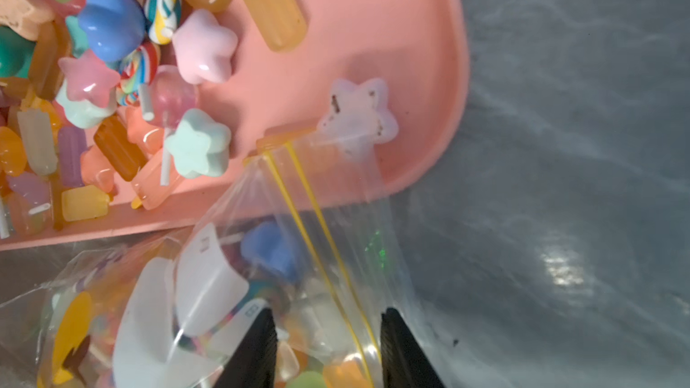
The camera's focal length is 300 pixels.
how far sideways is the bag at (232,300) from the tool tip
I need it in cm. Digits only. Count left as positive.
2.7
